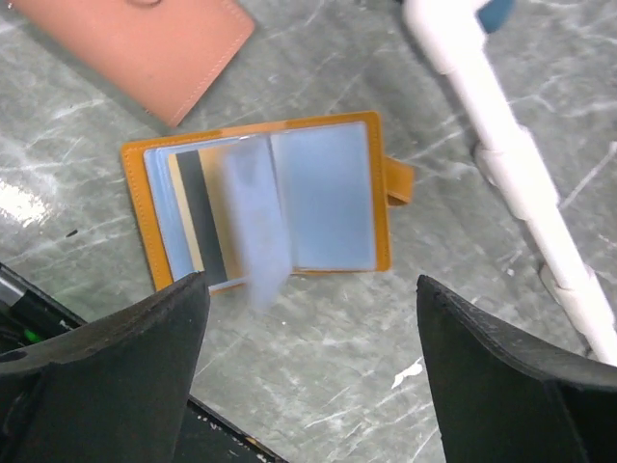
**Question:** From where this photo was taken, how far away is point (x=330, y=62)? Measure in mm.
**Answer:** That's 273 mm.

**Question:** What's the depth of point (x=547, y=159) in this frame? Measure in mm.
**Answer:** Approximately 358 mm.

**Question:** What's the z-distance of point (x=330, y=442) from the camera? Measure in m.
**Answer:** Depth: 0.352 m.

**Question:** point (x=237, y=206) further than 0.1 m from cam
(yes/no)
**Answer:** Yes.

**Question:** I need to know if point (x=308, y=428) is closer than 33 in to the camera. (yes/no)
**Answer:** Yes.

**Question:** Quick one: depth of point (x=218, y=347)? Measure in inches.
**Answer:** Its depth is about 11.6 in.

